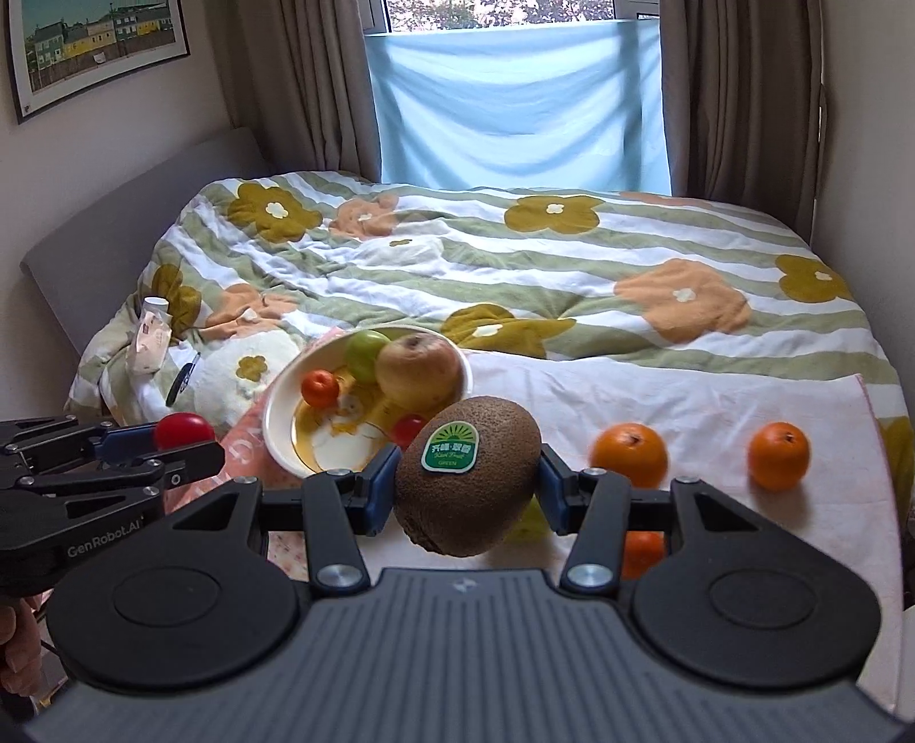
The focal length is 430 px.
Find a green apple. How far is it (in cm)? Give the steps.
Location: (366, 344)
Edges: (355, 379), (372, 331)
Size in the image = sqrt((372 - 355)**2 + (379 - 331)**2) = 51 px
Actual size ~ 5.0 cm
Depth = focal length * actual size / size in the image = 430 * 5.0 / 51 = 42.2 cm
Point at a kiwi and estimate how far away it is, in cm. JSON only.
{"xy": [452, 514], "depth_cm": 11.1}
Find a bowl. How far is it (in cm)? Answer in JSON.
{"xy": [344, 439], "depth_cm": 37.1}
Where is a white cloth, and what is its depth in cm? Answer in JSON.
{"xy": [707, 416], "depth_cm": 33.6}
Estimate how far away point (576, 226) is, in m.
1.021
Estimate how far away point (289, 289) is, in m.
1.033
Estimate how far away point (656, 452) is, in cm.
27.4
